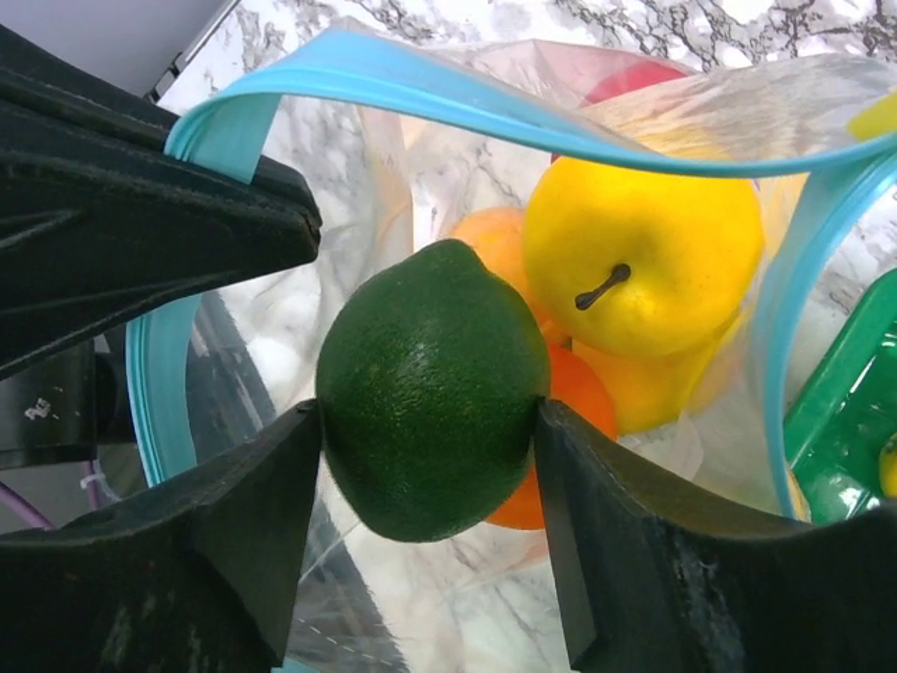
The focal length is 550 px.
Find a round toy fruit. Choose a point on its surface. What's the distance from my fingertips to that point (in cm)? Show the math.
Where the fingertips would meet: pixel (431, 412), depth ≈ 14.9 cm
Round toy fruit: pixel (639, 260), depth ≈ 16.3 cm
Ahead = object depth − fingertip depth = 16.3 − 14.9 = 1.4 cm
Right of the fingertips ≈ 6.2 cm
Down from the fingertips ≈ -4.3 cm
Straight-line distance = √(ahead² + right² + down²) = √(1.4² + 6.2² + (-4.3)²) = 7.7 cm
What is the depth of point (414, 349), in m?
0.126
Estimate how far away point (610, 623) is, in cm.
7.5
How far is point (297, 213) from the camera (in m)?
0.096
